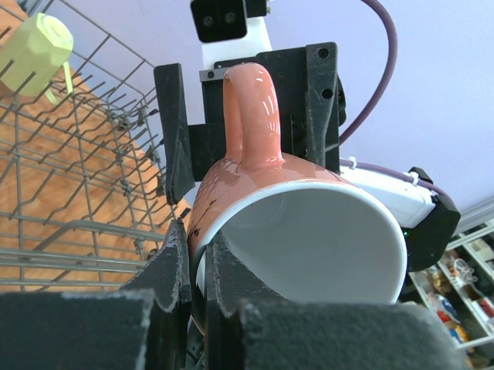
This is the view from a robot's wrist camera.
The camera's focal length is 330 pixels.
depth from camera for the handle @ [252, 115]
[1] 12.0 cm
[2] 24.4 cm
1
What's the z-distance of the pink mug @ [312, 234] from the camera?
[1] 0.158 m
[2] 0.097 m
1
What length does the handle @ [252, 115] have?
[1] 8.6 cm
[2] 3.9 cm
2
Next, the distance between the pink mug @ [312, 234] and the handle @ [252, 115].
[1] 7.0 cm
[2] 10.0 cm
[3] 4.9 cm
1
